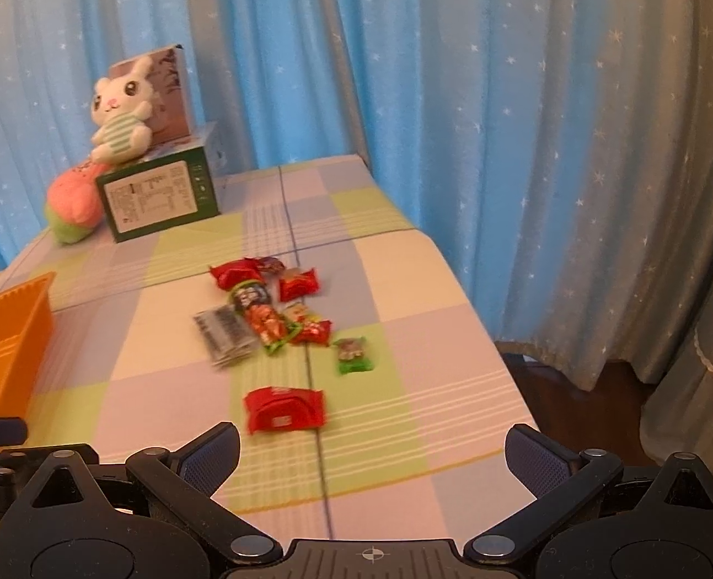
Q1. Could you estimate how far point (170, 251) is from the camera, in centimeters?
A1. 59.1 centimeters

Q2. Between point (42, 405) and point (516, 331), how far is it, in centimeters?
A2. 124.8 centimeters

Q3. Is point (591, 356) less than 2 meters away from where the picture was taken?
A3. yes

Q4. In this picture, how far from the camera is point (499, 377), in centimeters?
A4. 33.6 centimeters

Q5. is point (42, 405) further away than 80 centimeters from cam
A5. no

